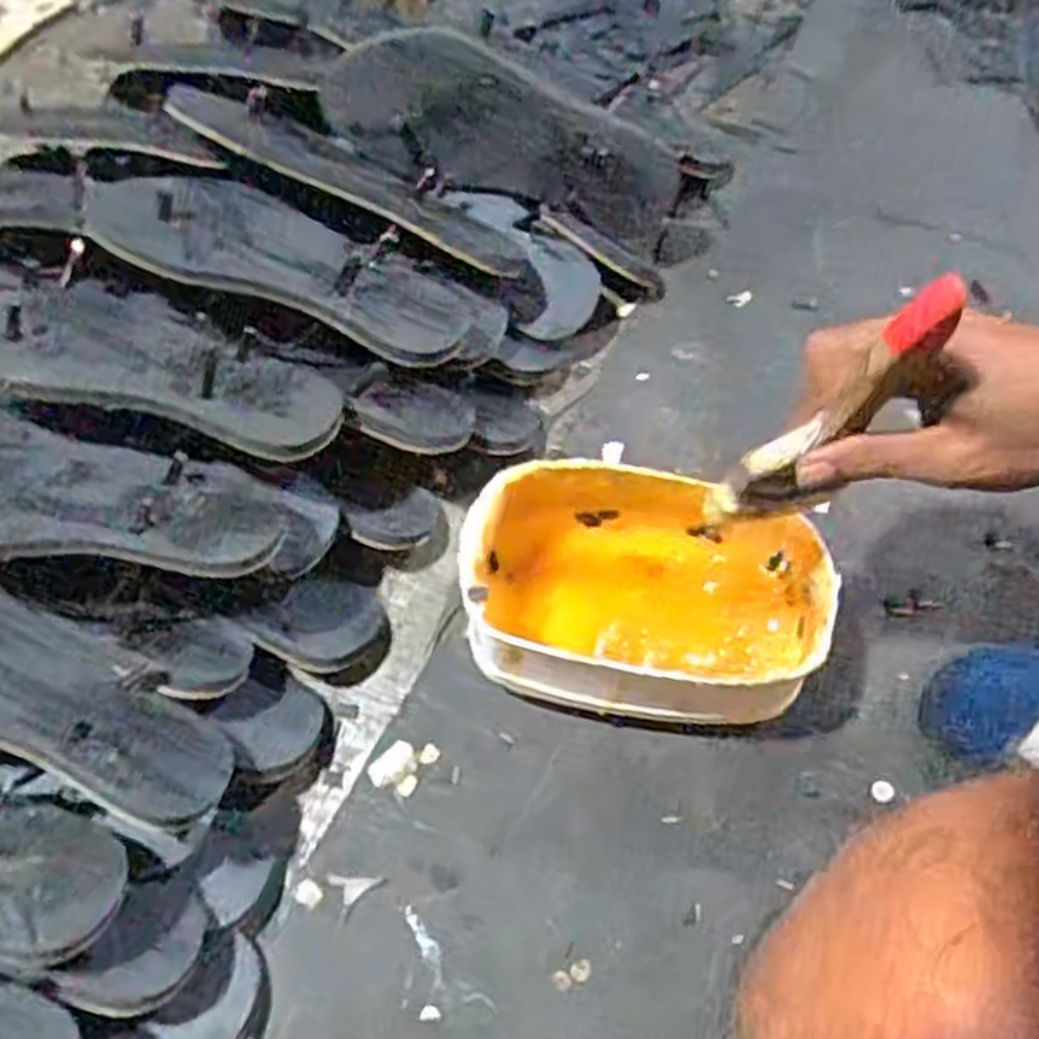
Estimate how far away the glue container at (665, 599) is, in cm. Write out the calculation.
Edge pixels: (457, 567), (836, 622)
Actual size ≈ 22.5 cm
Size in pixels = √((836 − 457)² + (622 − 567)²) = 383 px
Focal length ≈ 940 px
Depth = focal length × actual size ÷ size in pixels = 940 × 22.5 ÷ 383 = 55.2 cm
